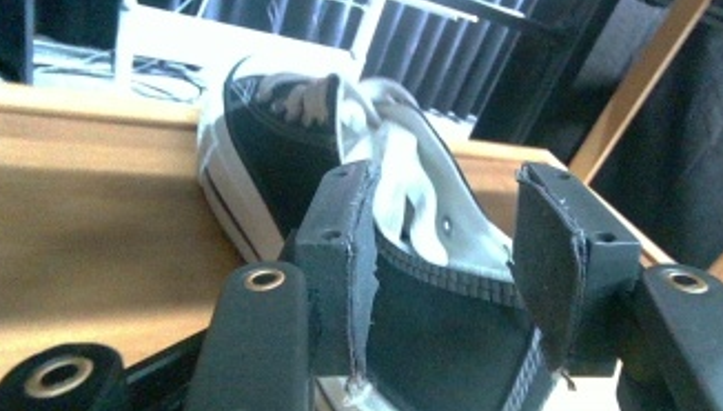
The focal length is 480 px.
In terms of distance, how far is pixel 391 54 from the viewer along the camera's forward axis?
1.80 meters

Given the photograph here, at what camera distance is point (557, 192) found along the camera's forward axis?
8.9 centimetres

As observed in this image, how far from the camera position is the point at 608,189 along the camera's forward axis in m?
1.28

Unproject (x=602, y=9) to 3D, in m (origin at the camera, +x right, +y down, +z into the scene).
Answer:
(0.627, -0.509, 1.180)

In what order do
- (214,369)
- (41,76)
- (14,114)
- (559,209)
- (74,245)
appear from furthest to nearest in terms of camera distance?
(41,76) → (14,114) → (74,245) → (559,209) → (214,369)

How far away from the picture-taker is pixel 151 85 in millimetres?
1736

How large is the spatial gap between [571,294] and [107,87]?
1663mm

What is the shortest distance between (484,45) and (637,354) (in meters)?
1.81

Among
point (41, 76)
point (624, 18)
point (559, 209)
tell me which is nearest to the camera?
point (559, 209)

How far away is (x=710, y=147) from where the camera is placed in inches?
42.06

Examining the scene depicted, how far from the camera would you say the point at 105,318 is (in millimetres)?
164

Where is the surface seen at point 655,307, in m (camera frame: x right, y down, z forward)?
(0.041, 0.014, 0.064)

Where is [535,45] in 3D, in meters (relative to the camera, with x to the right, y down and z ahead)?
(0.500, -0.458, 1.322)

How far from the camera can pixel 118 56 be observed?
139.3 centimetres

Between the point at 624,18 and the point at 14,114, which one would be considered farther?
the point at 624,18

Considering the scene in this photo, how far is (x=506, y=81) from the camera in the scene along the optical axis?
4.637 ft

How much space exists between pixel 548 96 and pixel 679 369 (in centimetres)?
137.3

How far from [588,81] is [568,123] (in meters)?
0.13

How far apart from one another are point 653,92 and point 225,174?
1.31 meters

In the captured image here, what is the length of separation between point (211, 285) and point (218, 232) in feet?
0.10

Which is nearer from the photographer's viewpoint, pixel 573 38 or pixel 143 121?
pixel 143 121

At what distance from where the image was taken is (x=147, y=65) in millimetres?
1783
